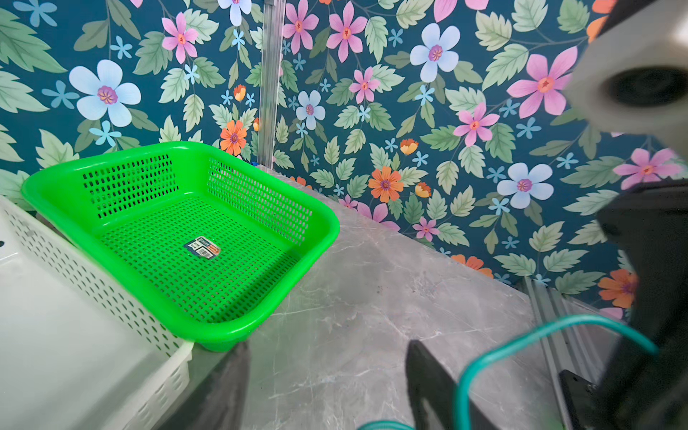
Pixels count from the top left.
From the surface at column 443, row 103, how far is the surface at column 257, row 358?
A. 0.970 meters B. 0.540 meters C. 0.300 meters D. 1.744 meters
B. 0.540 meters
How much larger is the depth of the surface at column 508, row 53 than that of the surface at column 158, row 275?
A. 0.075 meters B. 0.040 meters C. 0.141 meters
A. 0.075 meters
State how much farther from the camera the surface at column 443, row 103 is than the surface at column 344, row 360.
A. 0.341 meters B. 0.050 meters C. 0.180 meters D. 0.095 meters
C. 0.180 meters
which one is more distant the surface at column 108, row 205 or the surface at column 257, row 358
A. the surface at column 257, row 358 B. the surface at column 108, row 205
B. the surface at column 108, row 205
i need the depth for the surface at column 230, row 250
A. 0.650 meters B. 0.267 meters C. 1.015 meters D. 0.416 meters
D. 0.416 meters
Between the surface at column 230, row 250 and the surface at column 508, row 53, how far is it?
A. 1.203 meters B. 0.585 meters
B. 0.585 meters
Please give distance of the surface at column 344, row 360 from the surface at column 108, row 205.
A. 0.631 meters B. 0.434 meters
B. 0.434 meters
